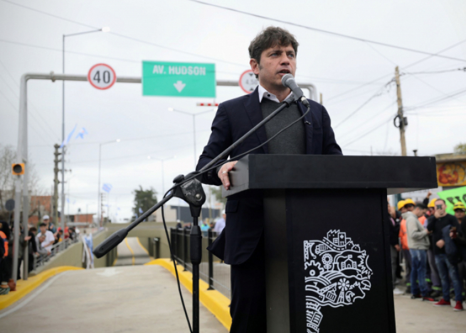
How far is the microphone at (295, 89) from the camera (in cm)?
211.1
